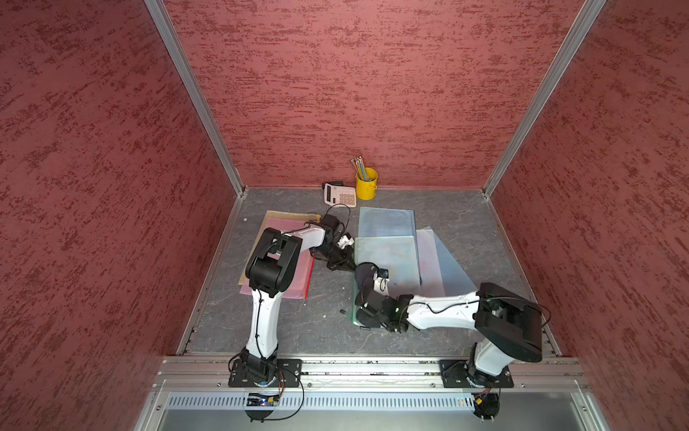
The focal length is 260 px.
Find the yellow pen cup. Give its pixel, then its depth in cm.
(366, 185), 113.6 cm
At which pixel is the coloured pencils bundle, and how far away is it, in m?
(357, 163), 1.098 m
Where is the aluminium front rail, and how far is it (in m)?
(327, 376), 0.765 m
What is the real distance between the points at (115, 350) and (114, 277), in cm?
17.7
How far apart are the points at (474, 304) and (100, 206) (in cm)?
81.4
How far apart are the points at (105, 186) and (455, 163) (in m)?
1.17
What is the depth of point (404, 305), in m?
0.63
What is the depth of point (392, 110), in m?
0.95
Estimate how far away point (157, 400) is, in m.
0.71
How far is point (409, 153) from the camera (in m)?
1.10
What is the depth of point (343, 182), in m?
1.24
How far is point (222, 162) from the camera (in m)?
1.11
